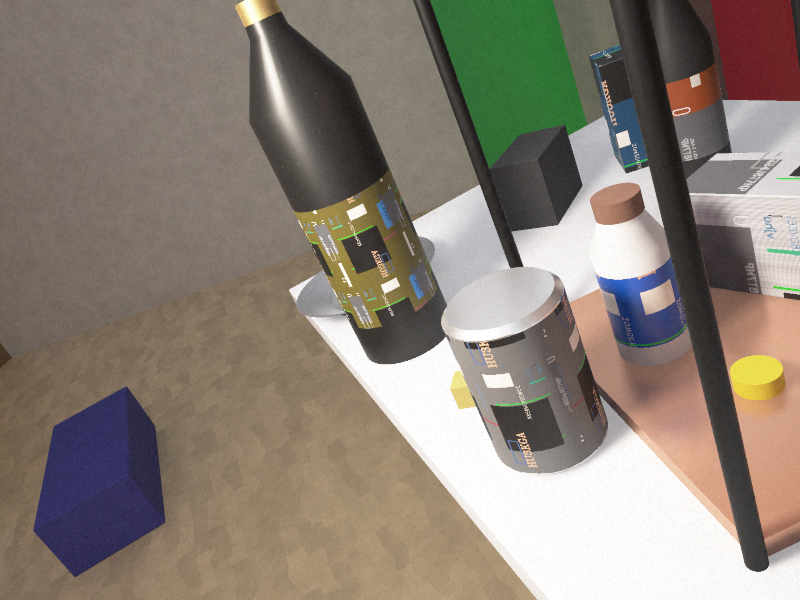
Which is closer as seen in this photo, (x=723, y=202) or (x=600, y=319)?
(x=723, y=202)

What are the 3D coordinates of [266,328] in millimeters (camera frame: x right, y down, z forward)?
(-590, 126, 2941)

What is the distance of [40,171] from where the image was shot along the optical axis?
3.505m

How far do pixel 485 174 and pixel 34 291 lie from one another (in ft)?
13.219

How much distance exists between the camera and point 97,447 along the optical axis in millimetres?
2113

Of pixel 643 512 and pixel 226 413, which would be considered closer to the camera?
pixel 643 512

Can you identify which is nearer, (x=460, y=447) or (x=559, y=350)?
(x=559, y=350)

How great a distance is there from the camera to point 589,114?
3.172 metres

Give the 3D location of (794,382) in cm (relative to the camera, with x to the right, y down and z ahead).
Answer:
(22.3, 4.7, 37.6)

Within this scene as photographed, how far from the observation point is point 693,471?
0.351 m

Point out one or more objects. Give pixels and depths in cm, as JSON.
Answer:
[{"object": "box", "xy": [537, 178], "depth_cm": 68.1}, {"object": "can", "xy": [527, 369], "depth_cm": 36.5}]

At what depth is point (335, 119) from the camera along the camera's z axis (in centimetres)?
49.7

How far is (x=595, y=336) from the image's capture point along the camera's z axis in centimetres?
48.6

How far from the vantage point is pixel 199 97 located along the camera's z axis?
326.1 centimetres

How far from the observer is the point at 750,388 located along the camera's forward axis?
0.373 meters

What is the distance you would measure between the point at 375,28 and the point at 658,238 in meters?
2.928

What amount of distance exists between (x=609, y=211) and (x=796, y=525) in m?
0.190

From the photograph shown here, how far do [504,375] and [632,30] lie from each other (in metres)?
0.209
